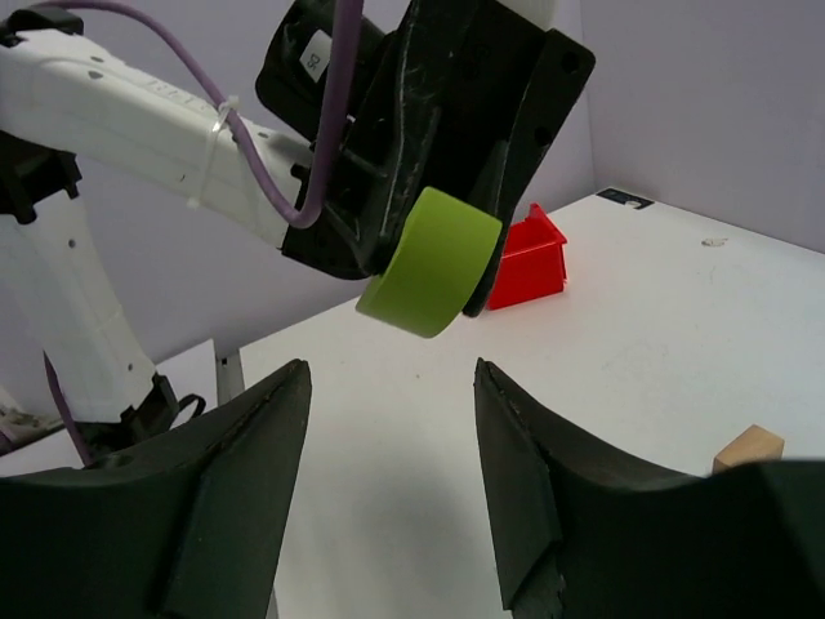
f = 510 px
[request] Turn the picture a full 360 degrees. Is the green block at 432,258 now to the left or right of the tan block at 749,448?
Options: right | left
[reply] left
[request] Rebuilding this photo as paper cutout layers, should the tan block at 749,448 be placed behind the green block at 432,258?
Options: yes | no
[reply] yes
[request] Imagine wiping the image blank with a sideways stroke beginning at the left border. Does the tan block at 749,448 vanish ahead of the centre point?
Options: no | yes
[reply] no
